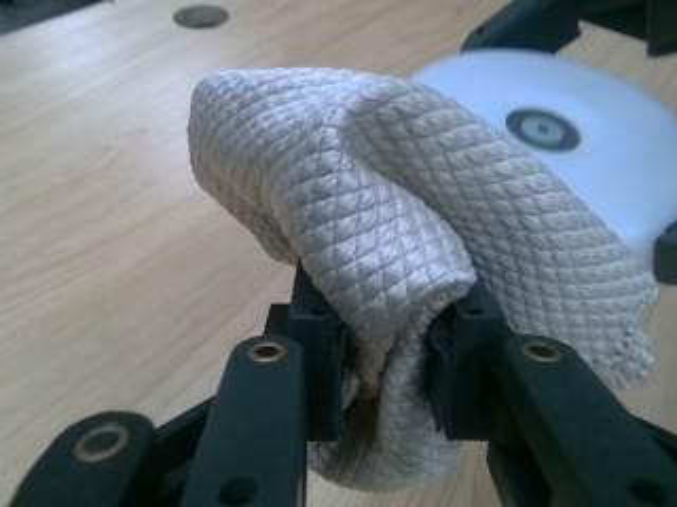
> Depth comparison between pixel 466,237 and pixel 502,47: which is farther?
Pixel 502,47.
> Estimate the camera's range to the cloth at 388,222.
7 centimetres.
> Between pixel 41,157 and pixel 466,237, how far is it?
29 centimetres.
> Is the gap between the camera and pixel 502,271 smaller than 20 centimetres?
Yes.
> I'd like the distance from the camera to pixel 41,157.
28 centimetres.
> What's the distance to pixel 278,55 from the camera position?
37 centimetres.
> the depth at pixel 540,125?
11 centimetres.
